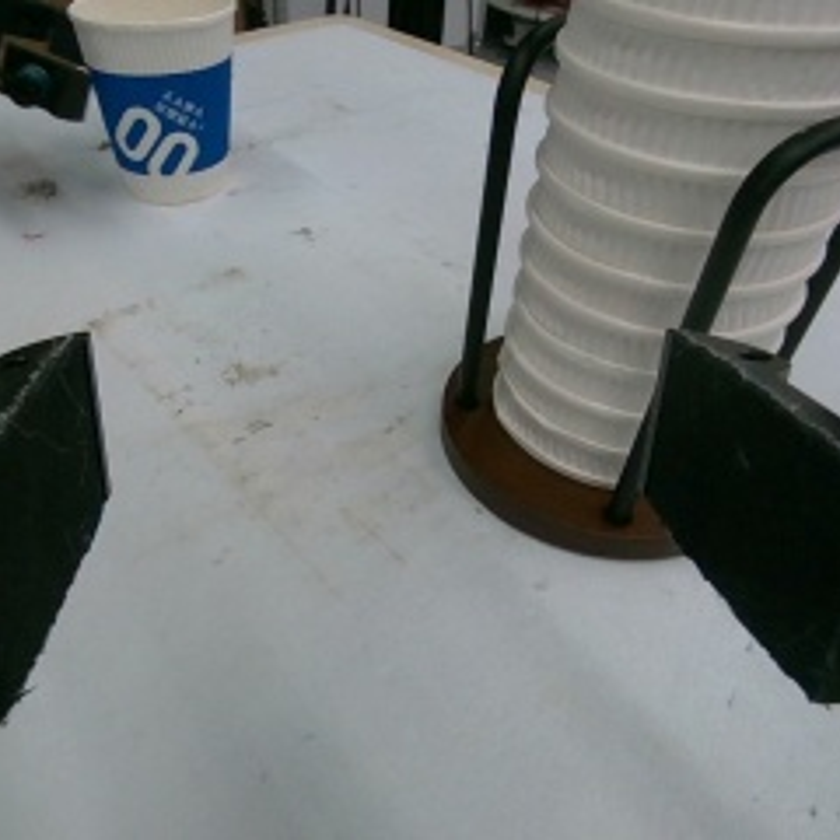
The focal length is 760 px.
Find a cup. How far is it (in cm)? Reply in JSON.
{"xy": [159, 43], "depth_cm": 34.5}
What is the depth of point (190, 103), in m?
0.37
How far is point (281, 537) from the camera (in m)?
0.23
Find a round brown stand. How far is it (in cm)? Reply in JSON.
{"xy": [533, 498], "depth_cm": 22.9}
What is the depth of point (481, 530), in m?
0.23
